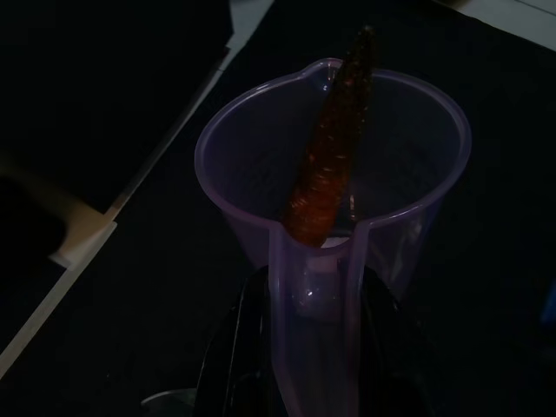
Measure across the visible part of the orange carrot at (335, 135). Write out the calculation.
True span ≈ 1.5 cm
Endpoints: (314, 128), (357, 142)
Apparent span = √((357 − 314)² + (142 − 128)²) = 45 px
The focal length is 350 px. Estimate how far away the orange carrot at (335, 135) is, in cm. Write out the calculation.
Depth = focal length × true span / apparent span = 350 × 1.5 / 45 = 11.7 cm
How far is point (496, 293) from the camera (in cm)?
62.5
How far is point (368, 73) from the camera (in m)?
0.102
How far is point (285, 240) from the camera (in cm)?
9.3
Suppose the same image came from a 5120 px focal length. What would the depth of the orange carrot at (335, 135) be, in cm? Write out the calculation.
Depth = focal length × true span / apparent span = 5120 × 1.5 / 45 = 170.7 cm
